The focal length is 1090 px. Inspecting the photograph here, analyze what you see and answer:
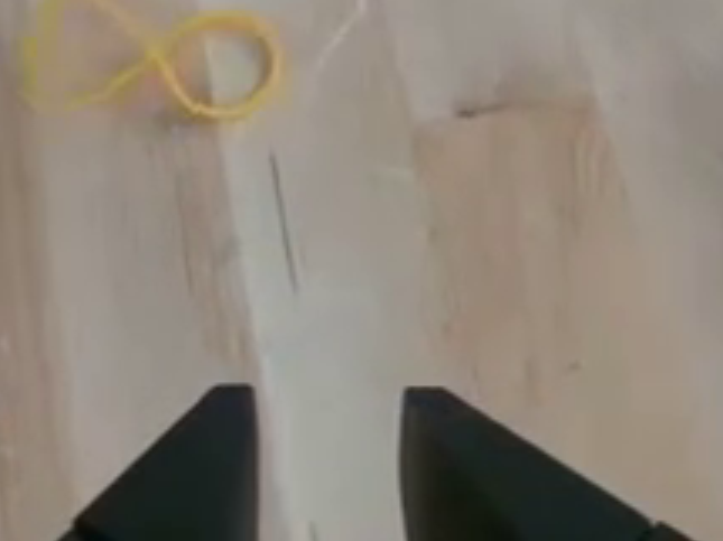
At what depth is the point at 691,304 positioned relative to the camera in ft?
0.813

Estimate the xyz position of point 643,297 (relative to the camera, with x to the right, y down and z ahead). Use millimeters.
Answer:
(61, 6, 248)

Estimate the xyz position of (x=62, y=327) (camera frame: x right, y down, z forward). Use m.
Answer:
(-0.069, 0.013, 0.248)

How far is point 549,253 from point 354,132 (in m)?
0.054

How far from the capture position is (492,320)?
247 millimetres

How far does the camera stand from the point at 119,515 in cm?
7.5

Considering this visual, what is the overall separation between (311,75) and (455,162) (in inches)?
1.64

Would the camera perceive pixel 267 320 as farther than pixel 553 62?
No

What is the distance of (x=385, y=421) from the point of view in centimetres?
24.0

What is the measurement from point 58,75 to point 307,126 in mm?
65

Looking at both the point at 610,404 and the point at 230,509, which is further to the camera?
the point at 610,404

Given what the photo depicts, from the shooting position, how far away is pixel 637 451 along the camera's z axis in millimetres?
237

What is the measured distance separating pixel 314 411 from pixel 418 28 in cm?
9.9

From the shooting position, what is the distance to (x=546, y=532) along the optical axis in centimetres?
7.7

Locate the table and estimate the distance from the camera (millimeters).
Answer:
[590, 300], 248 millimeters

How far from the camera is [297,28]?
0.895 feet

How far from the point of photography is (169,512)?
7.6cm

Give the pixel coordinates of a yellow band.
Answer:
(153, 25)
